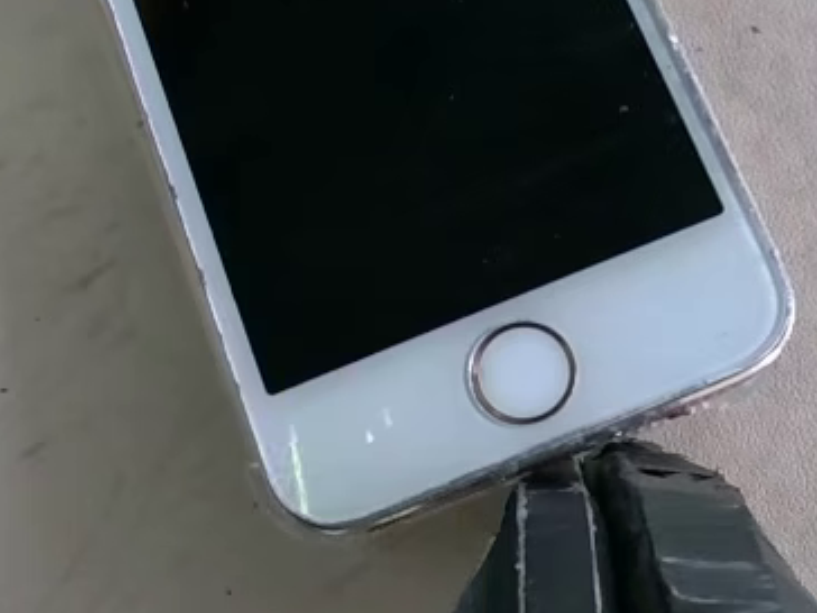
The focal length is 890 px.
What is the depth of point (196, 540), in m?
0.104
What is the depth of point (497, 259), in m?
0.095
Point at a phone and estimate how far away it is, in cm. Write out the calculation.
Position in the image: (476, 239)
Edges: (175, 211), (669, 38)
Size in the image = sqrt((669 - 175)**2 + (211 - 38)**2) = 523 px
True size ~ 5.8 cm
Distance from the camera = focal length * true size / size in the image = 890 * 5.8 / 523 = 9.9 cm
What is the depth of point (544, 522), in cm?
7.9
